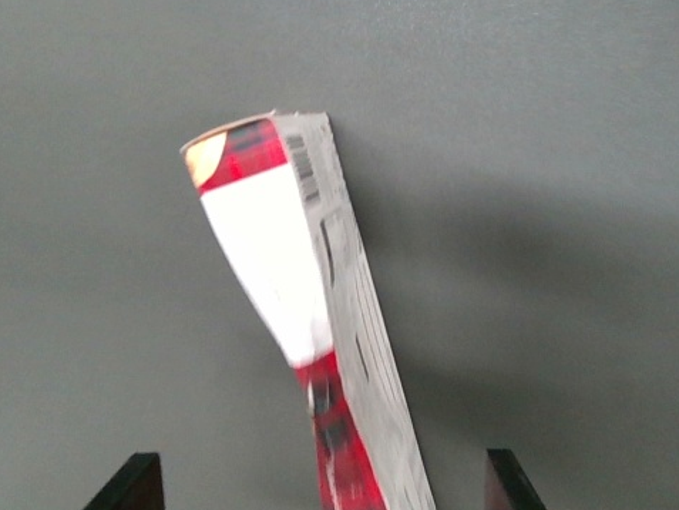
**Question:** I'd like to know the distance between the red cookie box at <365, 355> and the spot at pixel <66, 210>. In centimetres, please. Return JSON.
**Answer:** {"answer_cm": 21.1}

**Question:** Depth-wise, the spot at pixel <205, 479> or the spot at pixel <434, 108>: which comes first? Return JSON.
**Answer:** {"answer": "spot at pixel <434, 108>"}

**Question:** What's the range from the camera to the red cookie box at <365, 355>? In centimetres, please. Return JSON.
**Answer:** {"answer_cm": 27.4}

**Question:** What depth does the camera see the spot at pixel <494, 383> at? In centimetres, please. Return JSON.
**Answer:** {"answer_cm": 29.6}

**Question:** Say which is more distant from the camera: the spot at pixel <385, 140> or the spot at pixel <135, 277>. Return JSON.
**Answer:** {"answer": "spot at pixel <135, 277>"}

